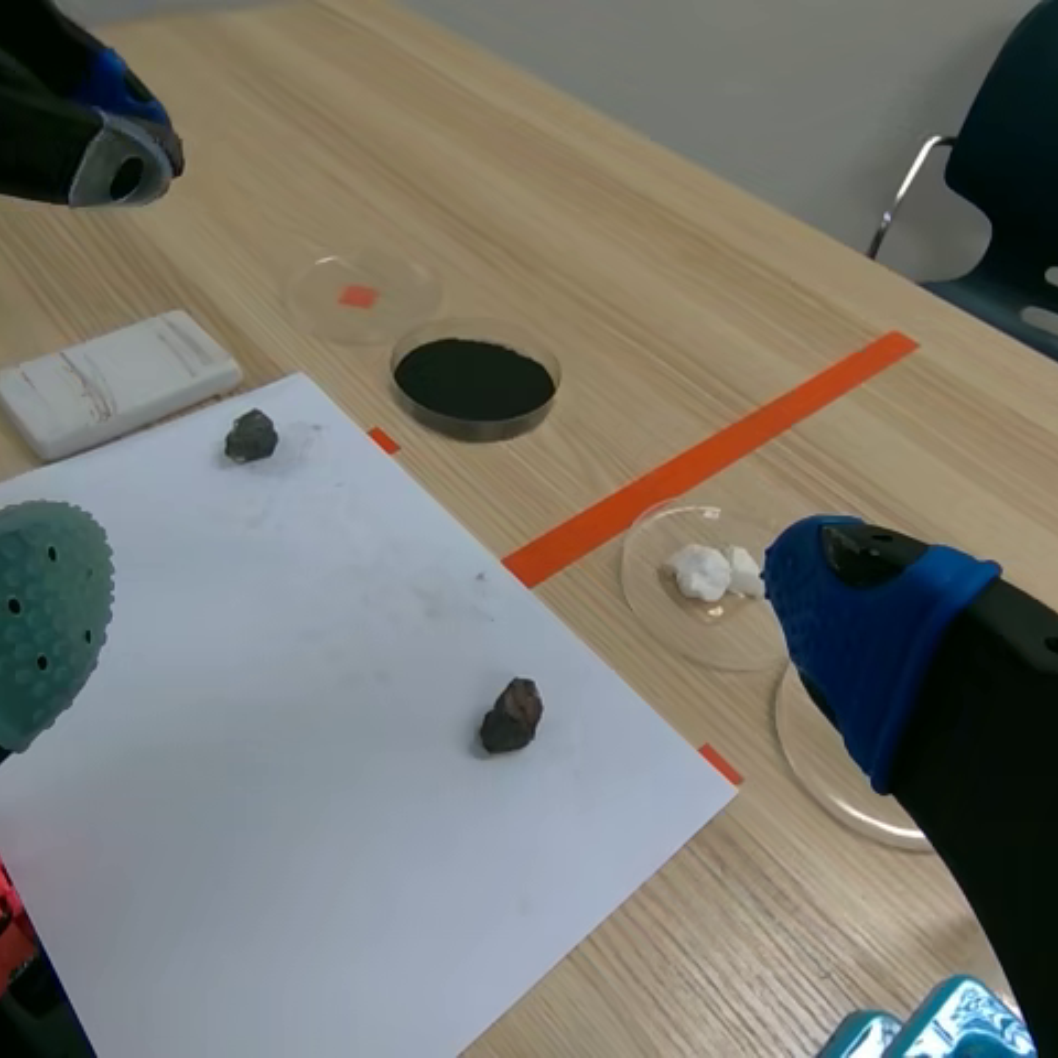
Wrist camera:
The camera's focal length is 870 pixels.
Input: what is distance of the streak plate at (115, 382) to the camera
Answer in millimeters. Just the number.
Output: 420
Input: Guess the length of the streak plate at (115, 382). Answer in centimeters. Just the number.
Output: 10.4
